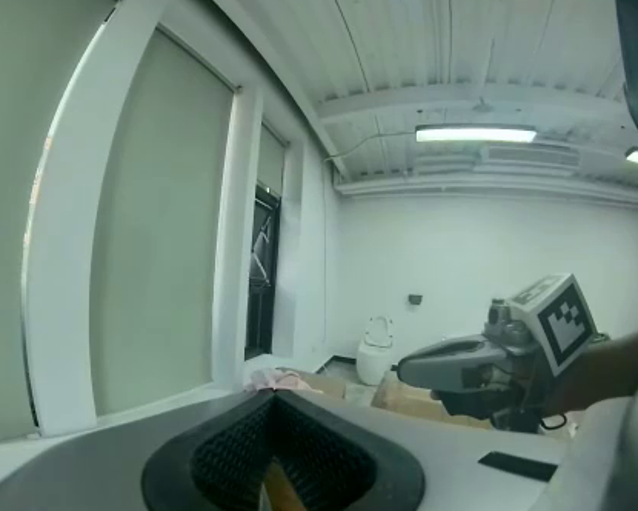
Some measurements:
Operator: What distance separates the spot at pixel <371, 364> from the camera?
Robot: 2.94 m
Operator: Estimate the camera's range to the spot at pixel <352, 256>.
Robot: 3.95 m
Operator: Going by depth from the camera, is the spot at pixel <152, 354> the nearer one relative to the spot at pixel <338, 156>?
Robot: yes
Operator: Of the spot at pixel <429, 106> and the spot at pixel <408, 331>, which one is farther from the camera?
Robot: the spot at pixel <408, 331>
